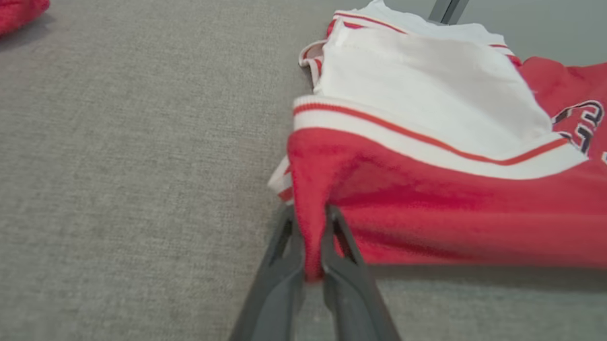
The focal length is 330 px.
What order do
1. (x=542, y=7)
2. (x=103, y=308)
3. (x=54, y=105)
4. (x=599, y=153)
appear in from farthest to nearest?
(x=542, y=7), (x=599, y=153), (x=54, y=105), (x=103, y=308)

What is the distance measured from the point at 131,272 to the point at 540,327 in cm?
16.0

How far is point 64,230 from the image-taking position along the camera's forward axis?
4.70 inches

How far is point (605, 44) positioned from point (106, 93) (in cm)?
94.2

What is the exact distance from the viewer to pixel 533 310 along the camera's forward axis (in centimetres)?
12.8

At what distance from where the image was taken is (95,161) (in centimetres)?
14.0

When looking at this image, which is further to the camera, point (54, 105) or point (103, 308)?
point (54, 105)

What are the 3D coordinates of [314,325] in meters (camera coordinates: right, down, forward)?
(0.004, 0.055, 0.112)

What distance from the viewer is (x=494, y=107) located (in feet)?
0.584

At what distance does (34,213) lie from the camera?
0.398 ft

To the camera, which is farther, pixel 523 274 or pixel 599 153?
pixel 599 153

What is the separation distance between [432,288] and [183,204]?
106mm

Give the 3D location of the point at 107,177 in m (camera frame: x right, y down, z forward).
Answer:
(-0.079, 0.003, 0.136)

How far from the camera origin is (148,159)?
14.6 cm

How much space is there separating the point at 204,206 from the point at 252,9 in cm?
19.7

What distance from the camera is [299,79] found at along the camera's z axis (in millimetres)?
206

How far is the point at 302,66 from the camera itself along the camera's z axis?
0.709 ft

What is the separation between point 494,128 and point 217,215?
14.8 cm

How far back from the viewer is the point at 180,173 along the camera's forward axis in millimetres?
144

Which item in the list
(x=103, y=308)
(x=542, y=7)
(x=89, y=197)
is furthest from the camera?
(x=542, y=7)

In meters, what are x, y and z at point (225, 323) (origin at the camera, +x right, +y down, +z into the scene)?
(-0.026, 0.051, 0.108)

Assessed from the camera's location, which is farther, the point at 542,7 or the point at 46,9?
the point at 542,7
